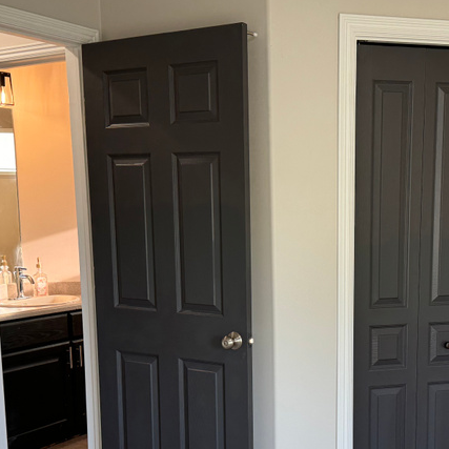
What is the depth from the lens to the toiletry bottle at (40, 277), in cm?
466.4
